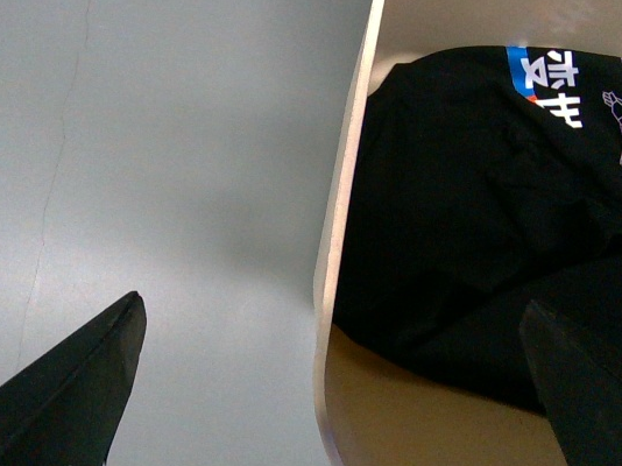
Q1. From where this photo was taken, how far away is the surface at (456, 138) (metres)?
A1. Around 0.308 m.

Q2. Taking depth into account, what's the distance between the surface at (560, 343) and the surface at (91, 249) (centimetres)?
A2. About 33.4 cm.

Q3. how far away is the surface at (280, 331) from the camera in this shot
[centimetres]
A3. I'd estimate 34.9 cm.

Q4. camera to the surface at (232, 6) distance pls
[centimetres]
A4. It's roughly 36.3 cm from the lens.

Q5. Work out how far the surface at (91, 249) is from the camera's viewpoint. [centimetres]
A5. Around 34.6 cm.

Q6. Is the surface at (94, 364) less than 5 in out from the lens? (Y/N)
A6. Y.

